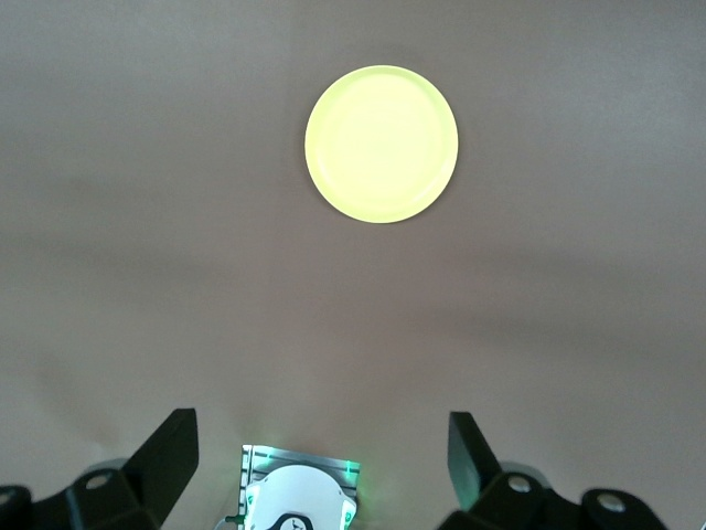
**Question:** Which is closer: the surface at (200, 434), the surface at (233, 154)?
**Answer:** the surface at (233, 154)

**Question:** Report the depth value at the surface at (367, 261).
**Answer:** roughly 0.581 m

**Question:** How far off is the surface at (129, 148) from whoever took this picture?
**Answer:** roughly 0.550 m

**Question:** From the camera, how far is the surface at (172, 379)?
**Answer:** roughly 0.662 m

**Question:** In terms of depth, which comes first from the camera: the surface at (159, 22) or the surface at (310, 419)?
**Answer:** the surface at (159, 22)

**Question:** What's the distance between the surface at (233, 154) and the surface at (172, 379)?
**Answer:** roughly 0.364 m

